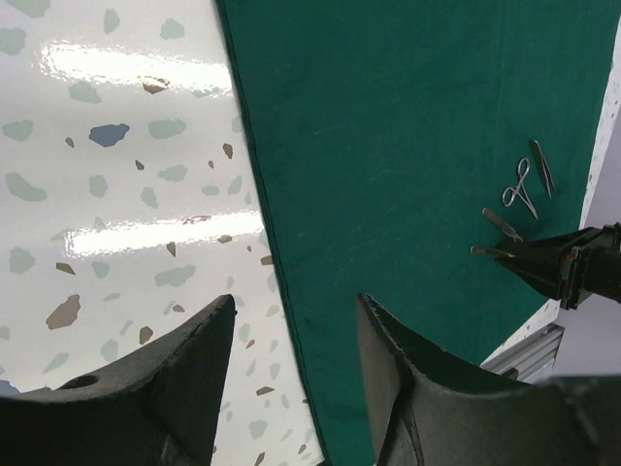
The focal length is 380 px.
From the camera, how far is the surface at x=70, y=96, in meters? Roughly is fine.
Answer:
0.18m
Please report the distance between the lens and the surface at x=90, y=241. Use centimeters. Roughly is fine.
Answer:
21cm
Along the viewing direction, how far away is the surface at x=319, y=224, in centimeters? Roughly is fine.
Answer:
30cm
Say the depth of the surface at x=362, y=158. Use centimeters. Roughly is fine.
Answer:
31cm
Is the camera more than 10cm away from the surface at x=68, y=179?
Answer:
Yes
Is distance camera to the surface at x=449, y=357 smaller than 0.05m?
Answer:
No
